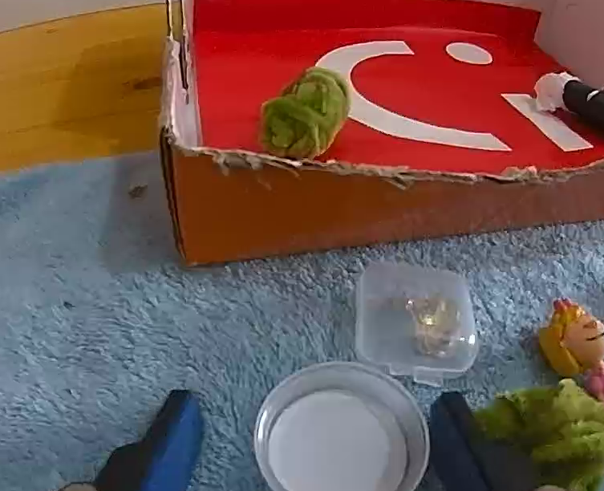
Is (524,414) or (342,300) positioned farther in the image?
(342,300)

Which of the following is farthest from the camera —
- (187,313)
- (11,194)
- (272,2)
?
(272,2)

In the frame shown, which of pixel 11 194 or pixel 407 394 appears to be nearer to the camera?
pixel 407 394

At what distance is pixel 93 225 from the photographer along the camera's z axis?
170 mm

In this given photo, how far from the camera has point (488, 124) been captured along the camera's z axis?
9.36 inches

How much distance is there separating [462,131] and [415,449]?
16.6cm

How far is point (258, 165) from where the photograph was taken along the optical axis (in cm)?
13.1

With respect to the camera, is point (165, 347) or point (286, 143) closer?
point (165, 347)

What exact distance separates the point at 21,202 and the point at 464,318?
173 millimetres

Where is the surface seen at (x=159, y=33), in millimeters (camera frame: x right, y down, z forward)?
(-104, -155, 326)

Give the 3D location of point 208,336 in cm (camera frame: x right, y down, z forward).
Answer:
(-2.7, 2.6, 14.0)

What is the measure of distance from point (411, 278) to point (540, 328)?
46 millimetres

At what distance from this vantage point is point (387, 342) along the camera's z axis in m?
0.139

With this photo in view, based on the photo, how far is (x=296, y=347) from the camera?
138 mm

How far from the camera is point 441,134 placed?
0.743ft

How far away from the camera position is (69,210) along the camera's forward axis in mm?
175

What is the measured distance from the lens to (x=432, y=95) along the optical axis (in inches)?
9.96

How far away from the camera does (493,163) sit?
0.212 metres

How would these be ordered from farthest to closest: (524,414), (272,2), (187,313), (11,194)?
(272,2), (11,194), (187,313), (524,414)

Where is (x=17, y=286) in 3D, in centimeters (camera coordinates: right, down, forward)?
(-9.8, 1.3, 14.9)

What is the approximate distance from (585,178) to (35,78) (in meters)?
0.316

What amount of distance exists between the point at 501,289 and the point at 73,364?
139mm

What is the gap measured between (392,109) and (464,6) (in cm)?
13.3
